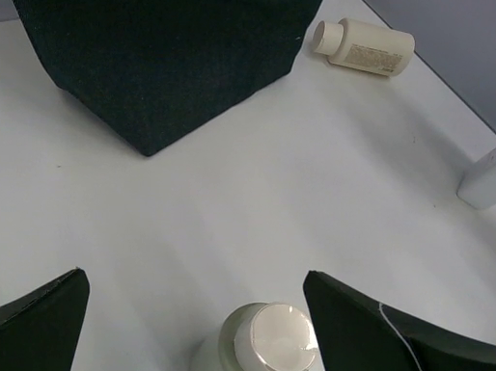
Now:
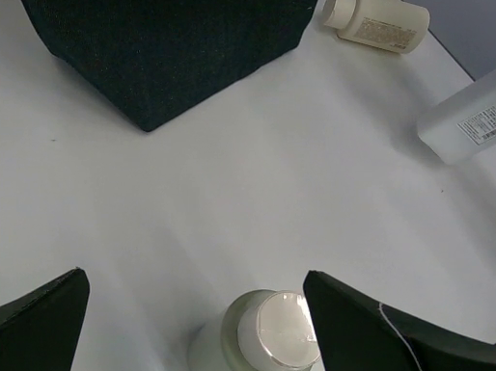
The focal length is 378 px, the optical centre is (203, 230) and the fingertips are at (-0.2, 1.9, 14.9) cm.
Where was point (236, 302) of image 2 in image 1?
[232, 314]
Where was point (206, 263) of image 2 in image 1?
[204, 278]
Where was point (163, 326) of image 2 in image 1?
[164, 339]
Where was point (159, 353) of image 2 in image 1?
[161, 366]
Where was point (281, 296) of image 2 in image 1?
[274, 307]
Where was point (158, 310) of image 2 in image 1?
[158, 324]
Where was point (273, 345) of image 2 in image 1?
[267, 353]
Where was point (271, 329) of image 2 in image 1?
[265, 338]
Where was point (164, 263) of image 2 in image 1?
[164, 278]
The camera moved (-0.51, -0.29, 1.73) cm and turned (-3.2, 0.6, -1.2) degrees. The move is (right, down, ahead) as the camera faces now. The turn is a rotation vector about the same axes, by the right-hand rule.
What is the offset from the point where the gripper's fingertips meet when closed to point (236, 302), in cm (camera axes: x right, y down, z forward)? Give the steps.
Same point in image 1: (232, 314)
Lens distortion: small, but there's too little parallax to triangulate reliably
Depth by eye ≈ 26.0 cm
Right of the camera = (x − centre x) × depth / focal length = (236 − 203) × 26.0 / 378 = 2.3 cm
Down from the camera = (y − centre y) × depth / focal length = (302 − 230) × 26.0 / 378 = 5.0 cm
From the fingertips = (right, down, depth) − fingertips = (2.3, 5.0, 26.0) − (-0.2, 1.9, 14.9) = (2.5, 3.1, 11.1) cm
Is that point where the fingertips would close? no
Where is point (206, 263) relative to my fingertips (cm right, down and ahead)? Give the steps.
Same point in image 1: (204, 278)
Lens distortion: small
With the camera's turn undone = (204, 278) rotated by (3.2, -0.6, 1.2) degrees = (199, 257)
Disparity in x = 199 − 206 = -7 px, too small to triangulate
Depth by eye ≈ 39.7 cm
Right of the camera = (x − centre x) × depth / focal length = (206 − 203) × 39.7 / 378 = 0.3 cm
Down from the camera = (y − centre y) × depth / focal length = (263 − 230) × 39.7 / 378 = 3.5 cm
From the fingertips = (right, down, depth) − fingertips = (0.3, 3.5, 39.7) − (-0.2, 1.9, 14.9) = (0.5, 1.6, 24.8) cm
Is that point where the fingertips would close? no
